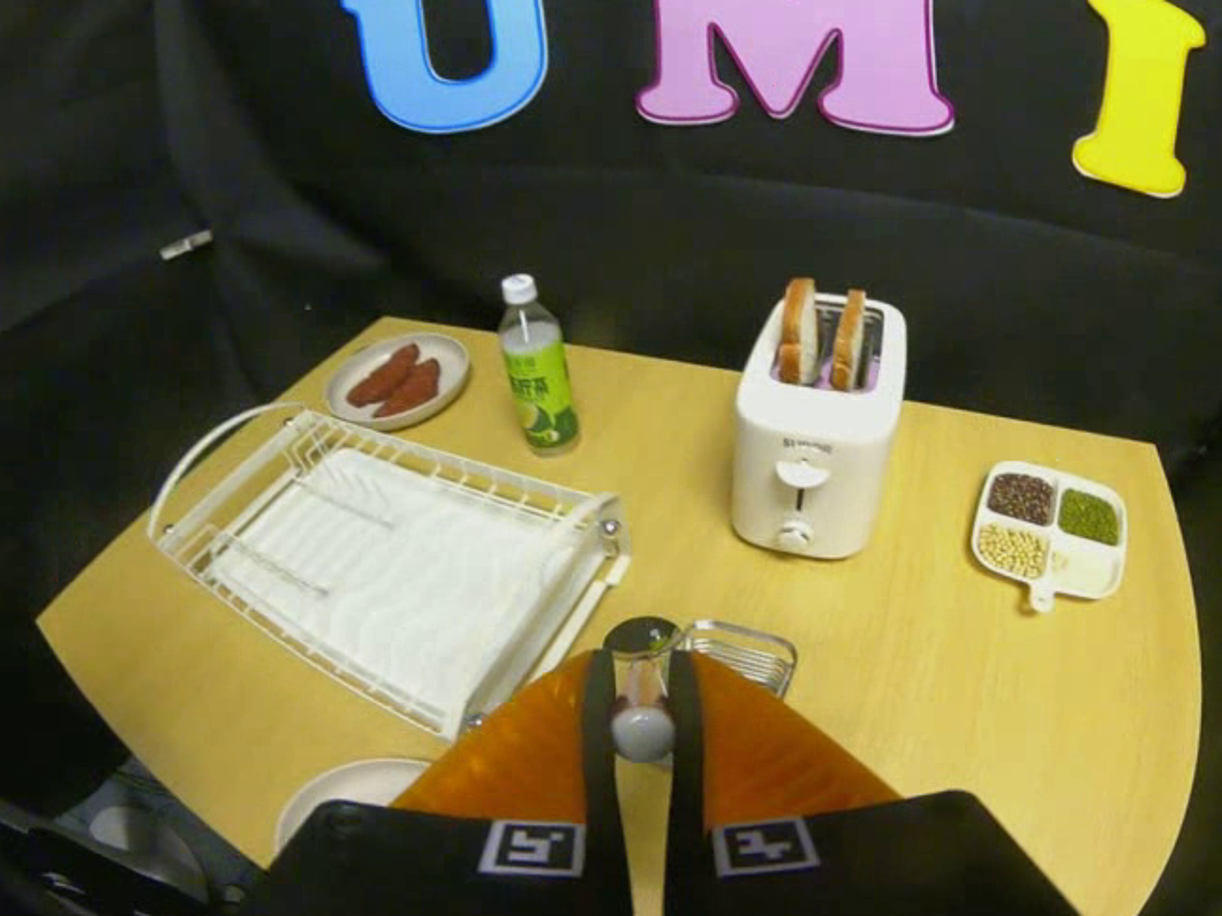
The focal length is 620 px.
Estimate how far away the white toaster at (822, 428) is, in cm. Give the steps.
Real span ≈ 11.0 cm
Edges: (737, 424), (894, 432)
Span in pixels = √((894 − 737)² + (432 − 424)²) = 157 px
Depth = focal length × real span ÷ span in pixels = 620 × 11.0 ÷ 157 = 43.4 cm
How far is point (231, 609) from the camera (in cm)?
47.2
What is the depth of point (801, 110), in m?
0.559
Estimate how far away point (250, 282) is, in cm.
95.2
